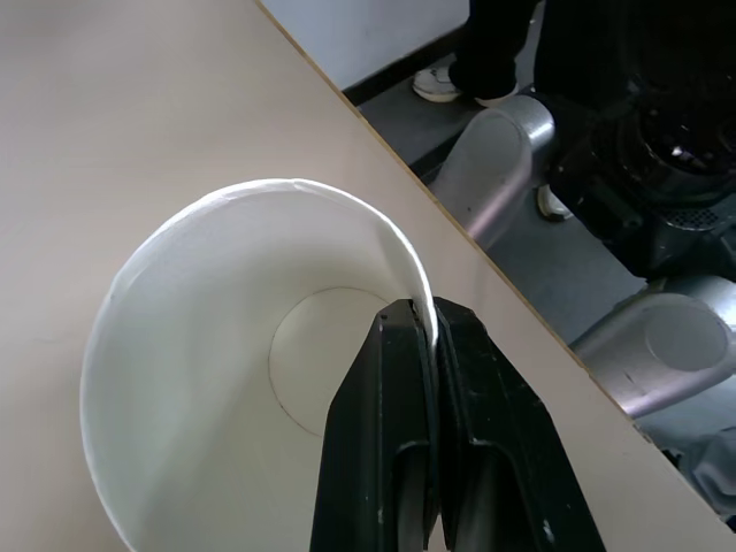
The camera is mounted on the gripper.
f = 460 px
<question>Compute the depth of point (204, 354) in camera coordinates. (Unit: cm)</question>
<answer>12.3 cm</answer>
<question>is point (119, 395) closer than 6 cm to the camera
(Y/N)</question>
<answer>N</answer>
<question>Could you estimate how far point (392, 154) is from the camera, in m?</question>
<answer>0.306 m</answer>
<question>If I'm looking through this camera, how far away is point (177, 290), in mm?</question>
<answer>103 mm</answer>
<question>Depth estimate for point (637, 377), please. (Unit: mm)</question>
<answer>408 mm</answer>
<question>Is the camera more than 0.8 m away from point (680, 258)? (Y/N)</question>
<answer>N</answer>
